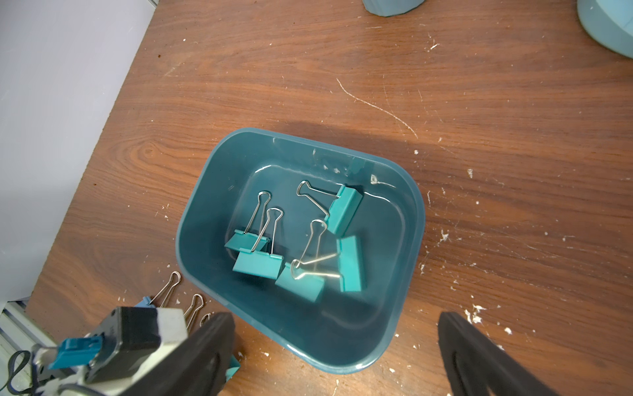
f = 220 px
Question: Give the depth of the dark teal storage box at (x=337, y=333) relative to the camera. Report lengths in centimetres. Answer in JSON.
Answer: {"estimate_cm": 22.0}

Question: Which direction, left or right, aligns the end effector with the teal binder clip at (x=262, y=264)? Answer in JSON.
Answer: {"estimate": "left"}

Question: How far left/right must the TCP travel to sit in line with the dark teal storage box at (x=337, y=333)? Report lengths in centimetres. Answer in JSON. Count left as positive.
Answer: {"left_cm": -1.0}

Question: How far is the teal binder clip at (x=262, y=264) beyond where the jaws currently end, along the gripper axis? Report lengths in centimetres. Answer in JSON.
Answer: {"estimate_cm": 13.7}

Question: For alignment with the dark teal storage box at (x=337, y=333), how much vertical motion in the tool frame does the gripper need? Report lengths in centimetres. Answer in JSON. Count up as positive.
Answer: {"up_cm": -12.2}

